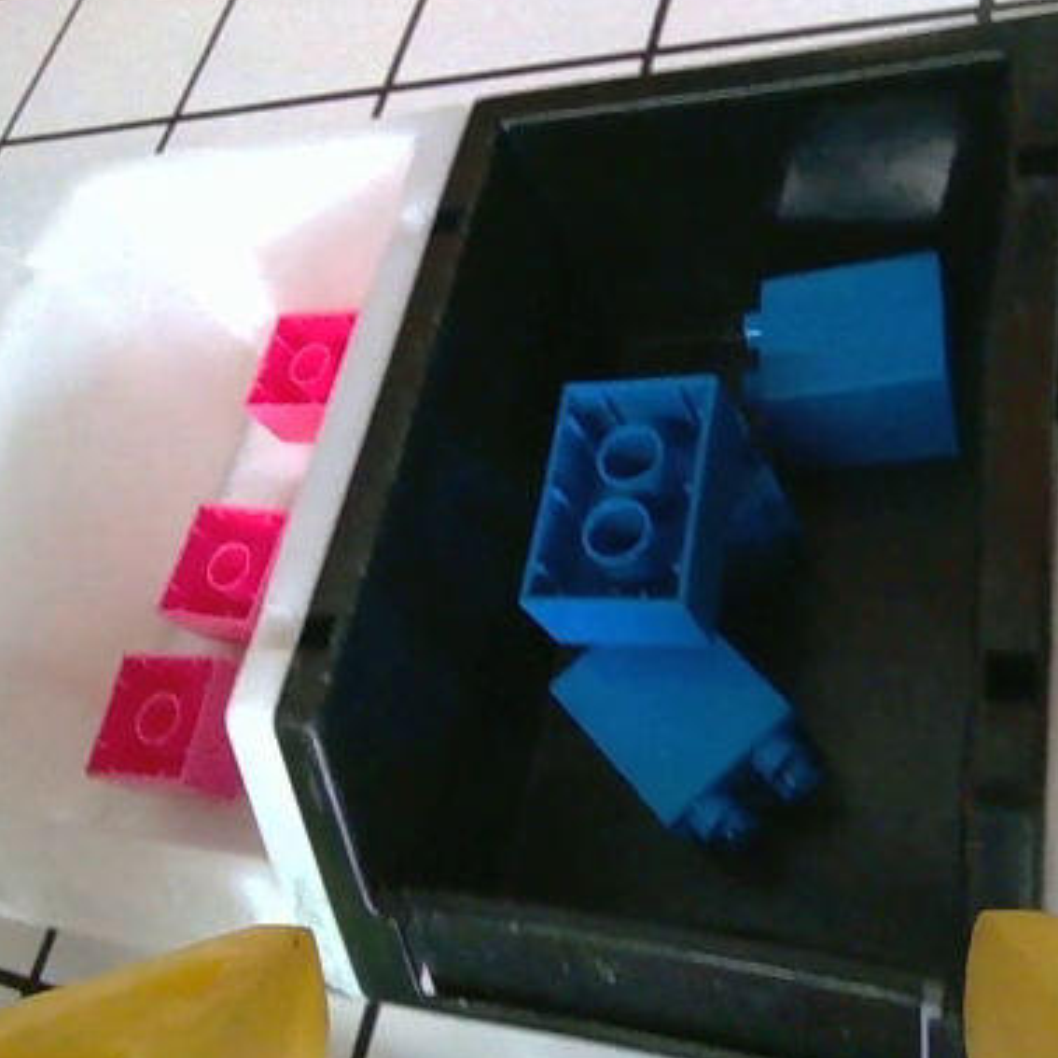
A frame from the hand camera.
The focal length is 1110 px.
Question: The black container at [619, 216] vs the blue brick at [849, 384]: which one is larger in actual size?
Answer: the black container

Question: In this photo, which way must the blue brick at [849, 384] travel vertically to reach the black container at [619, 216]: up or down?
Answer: up

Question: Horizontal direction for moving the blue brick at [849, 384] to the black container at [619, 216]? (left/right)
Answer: left

